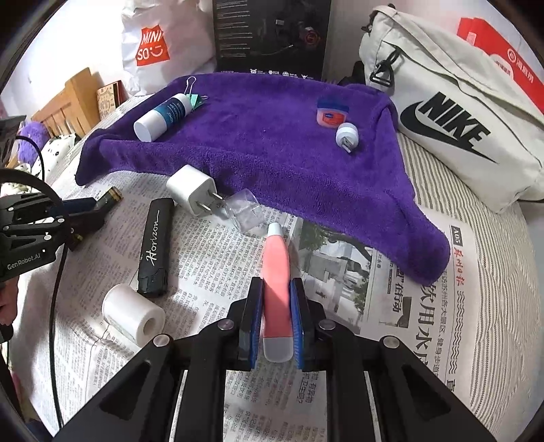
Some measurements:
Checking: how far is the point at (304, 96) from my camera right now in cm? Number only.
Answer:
24.8
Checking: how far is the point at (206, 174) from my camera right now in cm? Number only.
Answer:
15.1
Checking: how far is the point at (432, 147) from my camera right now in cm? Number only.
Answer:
20.3
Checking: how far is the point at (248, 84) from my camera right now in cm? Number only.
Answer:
25.7
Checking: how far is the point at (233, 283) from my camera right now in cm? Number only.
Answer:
12.8
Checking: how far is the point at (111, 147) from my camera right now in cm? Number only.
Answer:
16.2
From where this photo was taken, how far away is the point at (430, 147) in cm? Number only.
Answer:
20.7
